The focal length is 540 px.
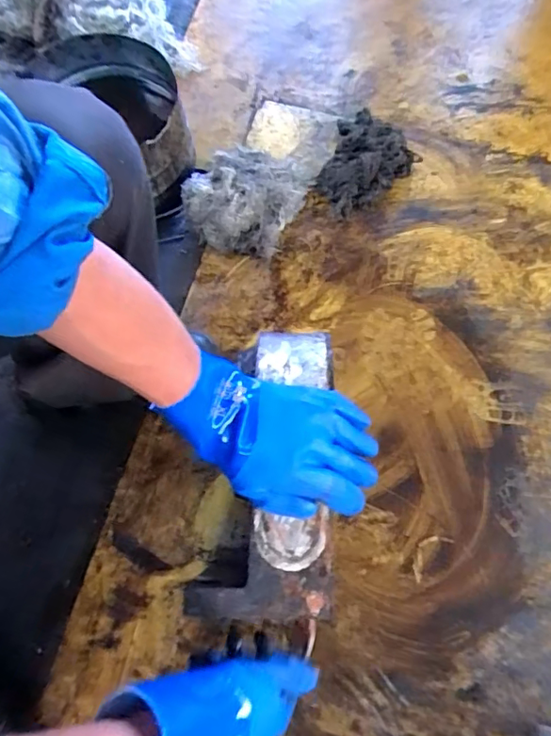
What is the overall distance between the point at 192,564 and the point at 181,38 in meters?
0.966

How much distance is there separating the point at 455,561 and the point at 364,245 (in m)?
0.488

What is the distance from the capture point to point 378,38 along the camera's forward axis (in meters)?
0.998

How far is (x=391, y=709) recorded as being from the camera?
0.672 meters

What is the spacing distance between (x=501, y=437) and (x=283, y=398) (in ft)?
1.343

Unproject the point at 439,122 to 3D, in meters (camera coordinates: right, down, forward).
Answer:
(0.289, -0.434, 0.944)

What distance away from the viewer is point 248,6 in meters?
1.062

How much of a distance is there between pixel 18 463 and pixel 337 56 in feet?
2.912

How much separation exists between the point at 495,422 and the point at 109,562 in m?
0.570

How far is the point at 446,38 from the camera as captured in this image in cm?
99.0

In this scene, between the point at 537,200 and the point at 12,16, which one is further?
the point at 12,16

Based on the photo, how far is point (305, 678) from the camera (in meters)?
0.529

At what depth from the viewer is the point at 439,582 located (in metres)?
0.717

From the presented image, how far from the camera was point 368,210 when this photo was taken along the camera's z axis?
2.913 ft

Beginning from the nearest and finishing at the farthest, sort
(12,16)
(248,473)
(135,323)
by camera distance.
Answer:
1. (135,323)
2. (248,473)
3. (12,16)

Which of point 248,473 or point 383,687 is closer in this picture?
point 248,473

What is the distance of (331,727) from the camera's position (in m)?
0.667

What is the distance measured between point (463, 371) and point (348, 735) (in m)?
0.494

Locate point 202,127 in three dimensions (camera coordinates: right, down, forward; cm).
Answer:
(-12.5, -41.5, 93.2)

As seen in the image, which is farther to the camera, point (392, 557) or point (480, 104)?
point (480, 104)

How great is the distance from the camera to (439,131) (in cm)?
94.0

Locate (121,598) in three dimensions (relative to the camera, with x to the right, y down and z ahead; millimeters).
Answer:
(-200, 301, 726)

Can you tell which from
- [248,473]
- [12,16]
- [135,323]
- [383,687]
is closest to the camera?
[135,323]
